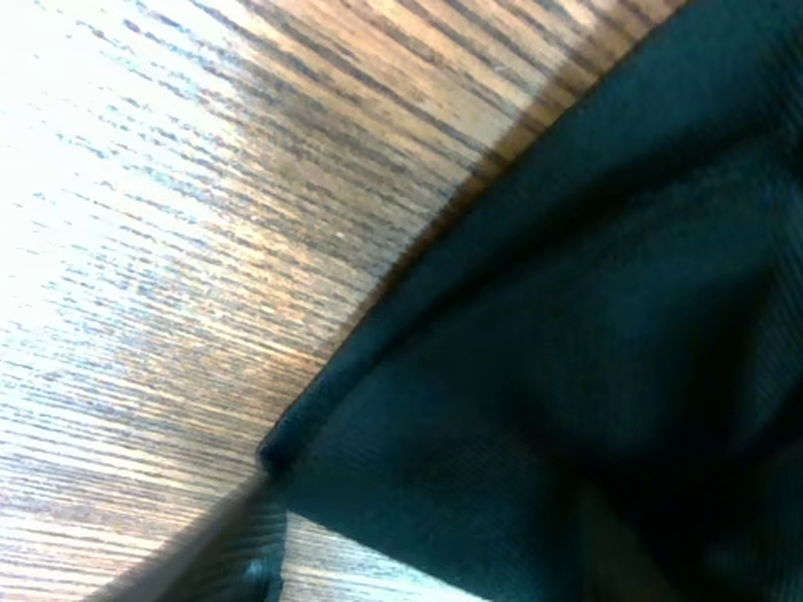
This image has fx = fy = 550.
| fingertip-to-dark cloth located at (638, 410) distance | 1.5 inches |
